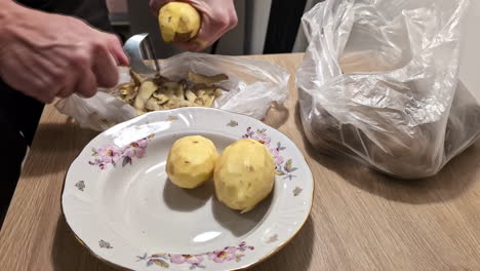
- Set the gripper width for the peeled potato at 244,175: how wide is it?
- Just about 2.4 inches.
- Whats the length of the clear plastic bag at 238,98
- Looks like 12.2 inches.
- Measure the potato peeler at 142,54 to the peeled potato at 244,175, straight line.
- It's about 10.2 inches.
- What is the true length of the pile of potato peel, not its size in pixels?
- close to 5.7 inches
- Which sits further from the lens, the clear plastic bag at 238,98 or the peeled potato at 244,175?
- The clear plastic bag, it's more distant.
